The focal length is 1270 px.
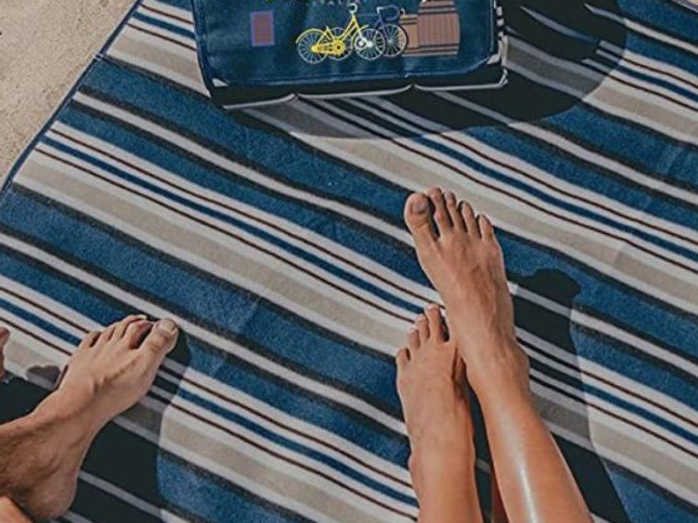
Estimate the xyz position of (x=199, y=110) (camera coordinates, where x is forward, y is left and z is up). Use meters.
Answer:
(2.39, 0.28, 0.28)

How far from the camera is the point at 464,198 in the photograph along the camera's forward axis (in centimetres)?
234

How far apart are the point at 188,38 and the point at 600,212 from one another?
0.84m

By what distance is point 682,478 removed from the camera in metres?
2.19

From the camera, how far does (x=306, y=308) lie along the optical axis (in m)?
2.28

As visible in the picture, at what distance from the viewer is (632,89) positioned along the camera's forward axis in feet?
7.78

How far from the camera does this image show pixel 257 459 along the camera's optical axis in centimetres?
221

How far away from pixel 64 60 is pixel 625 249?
114cm

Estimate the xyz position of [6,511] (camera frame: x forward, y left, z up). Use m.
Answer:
(2.12, 0.58, -0.43)

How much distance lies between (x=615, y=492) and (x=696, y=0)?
964mm

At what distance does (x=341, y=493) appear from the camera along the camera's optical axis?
2192mm

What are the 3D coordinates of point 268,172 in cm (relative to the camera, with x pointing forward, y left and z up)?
(235, 15, 17)

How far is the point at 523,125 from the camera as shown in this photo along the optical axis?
92.8 inches

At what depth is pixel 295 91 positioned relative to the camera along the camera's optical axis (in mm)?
2319

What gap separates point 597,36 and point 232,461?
103 centimetres

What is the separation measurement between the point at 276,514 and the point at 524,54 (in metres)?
0.96

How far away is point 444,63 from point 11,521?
3.58ft

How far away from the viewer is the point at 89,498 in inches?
87.2
